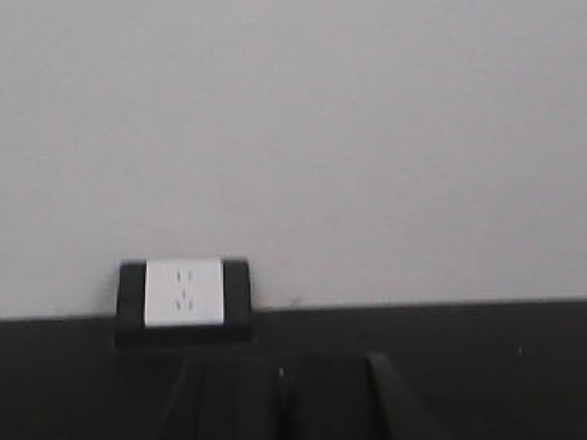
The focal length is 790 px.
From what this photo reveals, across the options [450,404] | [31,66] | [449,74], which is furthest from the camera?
[449,74]

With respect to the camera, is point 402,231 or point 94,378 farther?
point 402,231

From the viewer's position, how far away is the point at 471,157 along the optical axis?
907mm

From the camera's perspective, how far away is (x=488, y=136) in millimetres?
902

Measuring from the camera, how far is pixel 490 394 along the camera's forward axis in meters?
0.763

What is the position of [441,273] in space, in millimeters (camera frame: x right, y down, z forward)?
(177, 64, 951)

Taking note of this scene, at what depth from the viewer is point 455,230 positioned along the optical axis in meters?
0.935

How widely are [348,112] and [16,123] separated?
359 mm

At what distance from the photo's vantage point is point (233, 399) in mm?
108

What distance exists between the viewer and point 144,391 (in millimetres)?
762

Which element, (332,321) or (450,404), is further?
(332,321)

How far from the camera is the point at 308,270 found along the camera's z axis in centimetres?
93.2

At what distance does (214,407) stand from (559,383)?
2.431 ft

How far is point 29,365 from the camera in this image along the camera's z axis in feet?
2.654

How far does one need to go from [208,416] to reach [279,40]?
2.524ft

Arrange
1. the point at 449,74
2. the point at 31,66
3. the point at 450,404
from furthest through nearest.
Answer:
the point at 449,74 > the point at 31,66 > the point at 450,404

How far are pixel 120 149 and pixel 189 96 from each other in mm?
96

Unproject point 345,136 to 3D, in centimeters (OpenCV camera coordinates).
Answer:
(5.8, -9.4, 88.3)

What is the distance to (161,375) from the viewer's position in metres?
0.791

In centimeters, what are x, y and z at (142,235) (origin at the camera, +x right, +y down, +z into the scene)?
(-17.2, 1.7, 89.5)

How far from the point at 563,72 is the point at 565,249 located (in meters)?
0.214

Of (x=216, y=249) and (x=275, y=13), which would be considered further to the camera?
(x=216, y=249)

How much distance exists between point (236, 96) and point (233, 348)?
27.2 centimetres
